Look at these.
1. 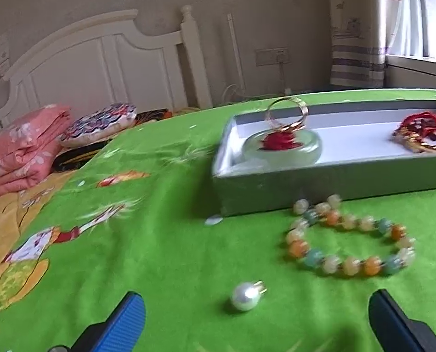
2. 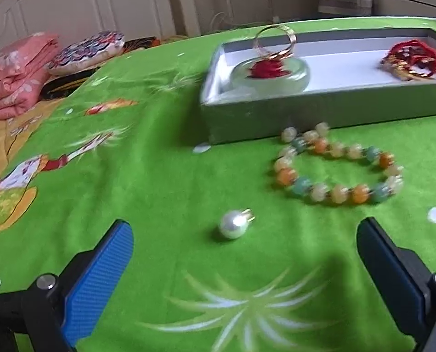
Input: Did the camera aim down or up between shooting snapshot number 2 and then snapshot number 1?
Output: up
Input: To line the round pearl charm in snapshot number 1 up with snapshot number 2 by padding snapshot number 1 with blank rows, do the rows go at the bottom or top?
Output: bottom
